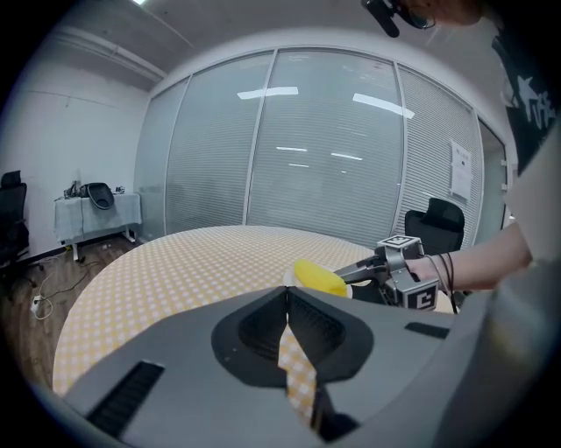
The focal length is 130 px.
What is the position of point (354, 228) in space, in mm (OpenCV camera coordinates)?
(495, 33, 836)

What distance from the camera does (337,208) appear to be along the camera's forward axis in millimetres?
843

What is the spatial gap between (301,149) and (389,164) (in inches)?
24.21

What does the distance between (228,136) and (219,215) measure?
2.177 ft

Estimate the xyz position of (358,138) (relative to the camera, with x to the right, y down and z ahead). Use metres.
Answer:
(0.518, -0.577, 0.726)

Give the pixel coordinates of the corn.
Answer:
[317,278]

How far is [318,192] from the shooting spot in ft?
2.80

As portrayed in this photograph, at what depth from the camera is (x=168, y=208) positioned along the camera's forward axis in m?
1.21

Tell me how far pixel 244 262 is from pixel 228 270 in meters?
0.06

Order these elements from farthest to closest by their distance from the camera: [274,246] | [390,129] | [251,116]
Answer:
[251,116]
[390,129]
[274,246]

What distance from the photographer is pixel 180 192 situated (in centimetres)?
112.8

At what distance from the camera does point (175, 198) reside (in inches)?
45.42

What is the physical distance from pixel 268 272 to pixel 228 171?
93.8 cm

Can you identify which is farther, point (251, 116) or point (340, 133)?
point (251, 116)

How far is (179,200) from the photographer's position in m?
1.15

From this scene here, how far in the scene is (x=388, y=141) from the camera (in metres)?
0.68

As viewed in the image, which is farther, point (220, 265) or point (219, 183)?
point (219, 183)

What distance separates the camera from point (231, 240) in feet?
1.60
